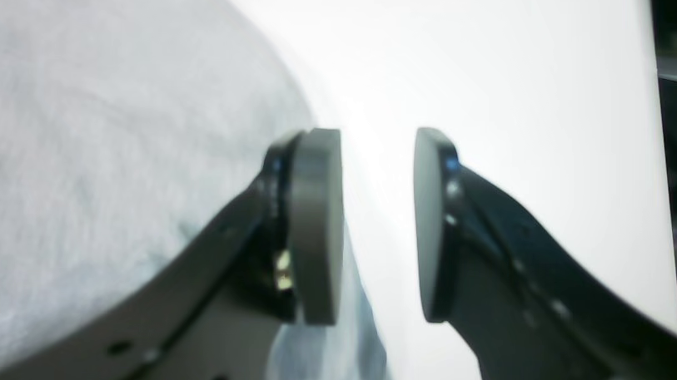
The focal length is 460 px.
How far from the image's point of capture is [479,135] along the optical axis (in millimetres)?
288

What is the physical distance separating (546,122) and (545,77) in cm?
3.4

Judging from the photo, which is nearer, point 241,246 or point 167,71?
point 241,246

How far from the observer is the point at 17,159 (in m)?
0.252

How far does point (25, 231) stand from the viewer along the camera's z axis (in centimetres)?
24.5

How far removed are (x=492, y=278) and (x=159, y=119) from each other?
23.3 centimetres

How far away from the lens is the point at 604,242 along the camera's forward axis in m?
0.284

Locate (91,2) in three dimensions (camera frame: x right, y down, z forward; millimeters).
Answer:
(-136, -105, 274)

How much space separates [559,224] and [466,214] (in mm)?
231

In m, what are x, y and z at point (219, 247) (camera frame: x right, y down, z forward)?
(-0.020, 0.010, 0.081)

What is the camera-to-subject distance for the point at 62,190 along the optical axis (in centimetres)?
25.1

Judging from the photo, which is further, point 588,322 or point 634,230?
point 634,230

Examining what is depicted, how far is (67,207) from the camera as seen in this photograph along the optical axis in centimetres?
25.0

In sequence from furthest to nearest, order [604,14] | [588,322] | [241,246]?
[604,14] → [241,246] → [588,322]

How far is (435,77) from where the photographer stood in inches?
11.56

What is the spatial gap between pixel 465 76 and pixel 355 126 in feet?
0.278

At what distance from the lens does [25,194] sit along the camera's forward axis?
249 millimetres

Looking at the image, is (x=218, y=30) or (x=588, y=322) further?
(x=218, y=30)

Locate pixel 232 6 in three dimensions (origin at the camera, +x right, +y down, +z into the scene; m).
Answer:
(-0.062, -0.111, 0.286)

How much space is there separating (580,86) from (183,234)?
0.913ft

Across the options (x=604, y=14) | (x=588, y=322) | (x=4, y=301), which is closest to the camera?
(x=588, y=322)

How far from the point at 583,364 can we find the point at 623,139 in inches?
12.25

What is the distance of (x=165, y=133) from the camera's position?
265 mm
